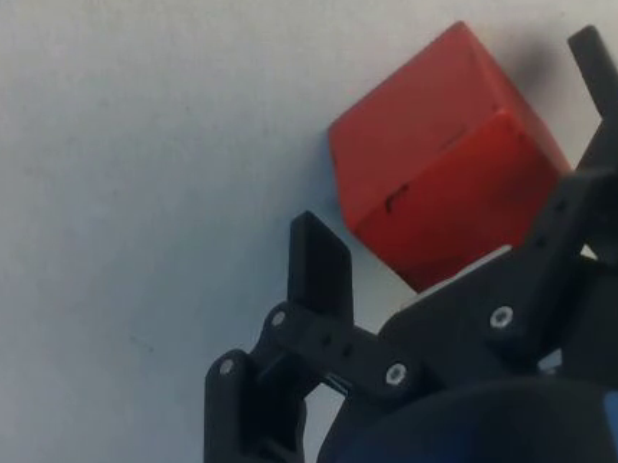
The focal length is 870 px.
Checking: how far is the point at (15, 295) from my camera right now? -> I'd say 29.1 cm.
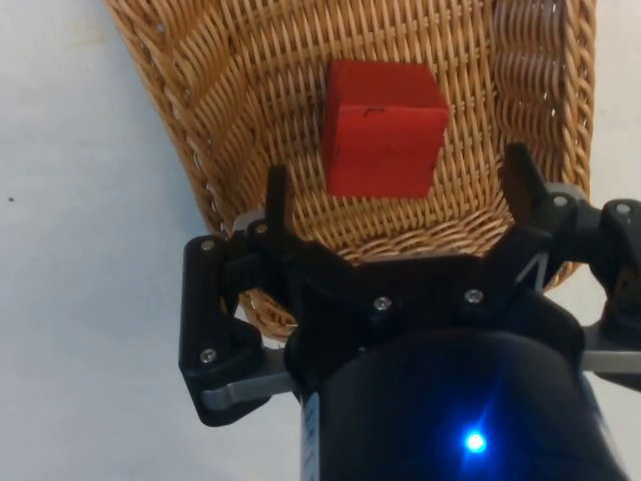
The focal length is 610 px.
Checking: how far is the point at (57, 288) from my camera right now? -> I'd say 40.3 cm.
